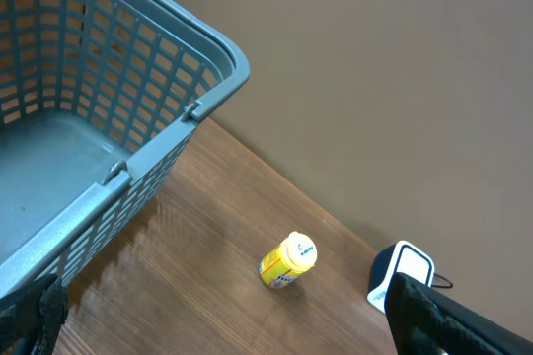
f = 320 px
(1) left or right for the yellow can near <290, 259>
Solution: Right
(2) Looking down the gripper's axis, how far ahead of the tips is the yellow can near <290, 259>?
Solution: 0.300 m
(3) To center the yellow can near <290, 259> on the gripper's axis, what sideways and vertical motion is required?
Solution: Right: 0.094 m / down: 0.244 m
